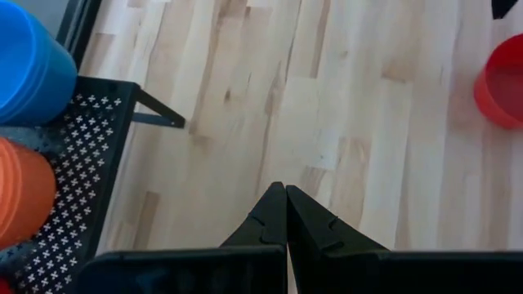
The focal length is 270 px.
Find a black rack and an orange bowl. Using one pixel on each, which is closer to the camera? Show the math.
Black rack: at (78, 176), depth ≈ 26.5 cm
Orange bowl: at (20, 196), depth ≈ 22.0 cm
Comparison: 22.0 < 26.5
Closer to the camera: orange bowl
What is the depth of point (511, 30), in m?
0.352
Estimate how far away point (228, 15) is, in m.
0.428
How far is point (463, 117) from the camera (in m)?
0.343
